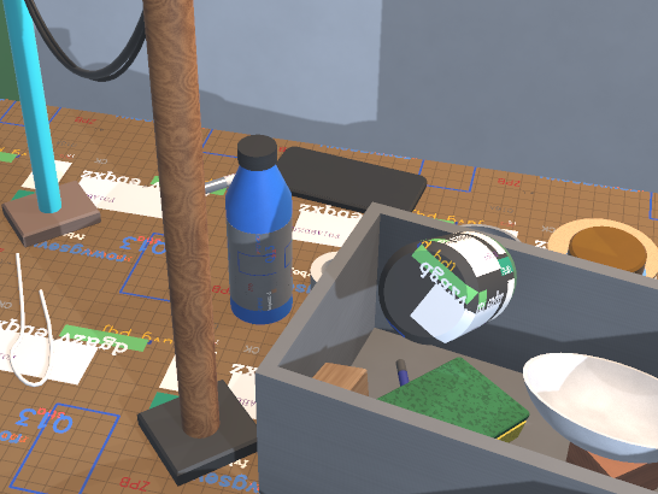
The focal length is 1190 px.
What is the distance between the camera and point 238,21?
126.0 centimetres

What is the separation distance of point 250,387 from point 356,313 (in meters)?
0.100

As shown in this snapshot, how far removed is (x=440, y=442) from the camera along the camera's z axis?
0.731 meters

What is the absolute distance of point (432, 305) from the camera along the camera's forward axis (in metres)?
0.765

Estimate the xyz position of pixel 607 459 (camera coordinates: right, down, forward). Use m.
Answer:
(0.190, 0.145, 0.819)

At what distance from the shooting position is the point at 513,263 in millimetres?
861

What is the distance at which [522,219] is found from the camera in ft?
3.572

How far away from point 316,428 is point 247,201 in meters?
0.207

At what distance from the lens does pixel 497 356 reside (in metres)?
0.933

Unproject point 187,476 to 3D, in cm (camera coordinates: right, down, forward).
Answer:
(-10.0, 16.2, 84.0)

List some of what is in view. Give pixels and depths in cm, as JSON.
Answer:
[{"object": "phone", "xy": [347, 181], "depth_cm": 111.7}, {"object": "bottle", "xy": [259, 235], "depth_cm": 91.6}, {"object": "bowl", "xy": [615, 409], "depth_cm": 85.2}]

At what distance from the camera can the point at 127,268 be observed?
1.028 meters

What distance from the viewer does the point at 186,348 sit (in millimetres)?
803
